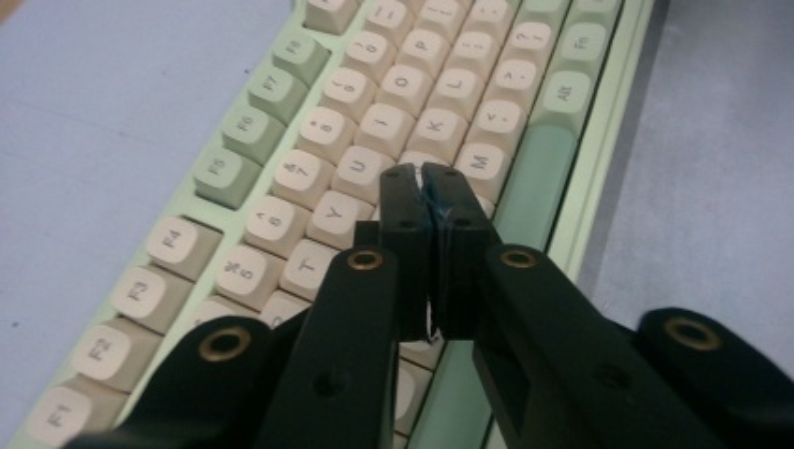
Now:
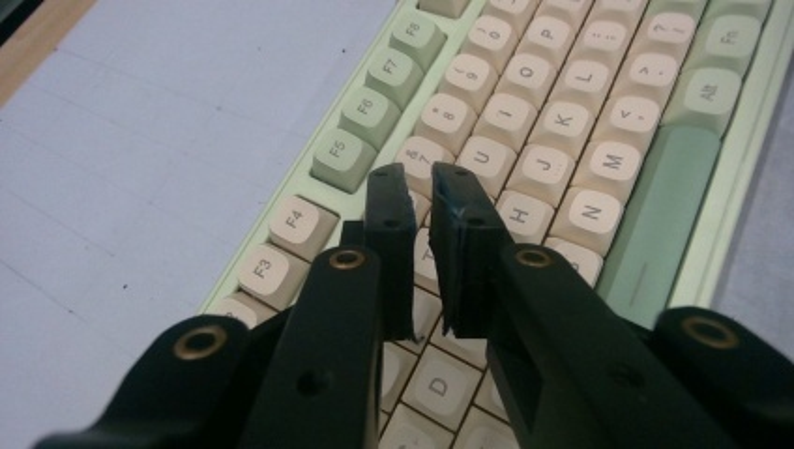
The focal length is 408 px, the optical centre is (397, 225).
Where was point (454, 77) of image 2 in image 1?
[331, 91]
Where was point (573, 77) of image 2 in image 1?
[445, 85]
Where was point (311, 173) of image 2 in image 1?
[196, 191]
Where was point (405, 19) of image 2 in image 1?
[286, 37]
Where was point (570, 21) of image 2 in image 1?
[442, 33]
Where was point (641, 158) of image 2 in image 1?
[507, 157]
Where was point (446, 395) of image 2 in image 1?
hidden
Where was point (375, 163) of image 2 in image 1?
[259, 178]
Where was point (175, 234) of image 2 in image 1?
[72, 265]
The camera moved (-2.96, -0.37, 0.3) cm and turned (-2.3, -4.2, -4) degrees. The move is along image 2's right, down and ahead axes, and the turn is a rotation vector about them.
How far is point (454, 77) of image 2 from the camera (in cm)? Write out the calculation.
In image 1: (331, 91)
Lens distortion: small
With the camera's turn undone = (331, 91) rotated by (2.3, 4.2, 4) degrees = (371, 71)
Disparity in x = 371 - 454 = -83 px
Pixels from centre = 371 - 397 = -26 px
Depth = (focal length * move right - pixels from centre * move ahead) / disparity = (408 * (-2.96) - (-26) * 0.3) / (-83) = (-1207.68 - (-7.8)) / (-83) = -1199.88 / (-83) = 14.5 cm
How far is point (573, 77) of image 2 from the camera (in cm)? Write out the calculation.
In image 1: (445, 85)
Lens distortion: small
With the camera's turn undone = (445, 85) rotated by (2.3, 4.2, 4) degrees = (487, 69)
Disparity in x = 487 - 573 = -86 px
Pixels from centre = 487 - 397 = 90 px
Depth = (focal length * move right - pixels from centre * move ahead) / disparity = (408 * (-2.96) - 90 * 0.3) / (-86) = (-1207.68 - 27) / (-86) = -1234.68 / (-86) = 14.4 cm
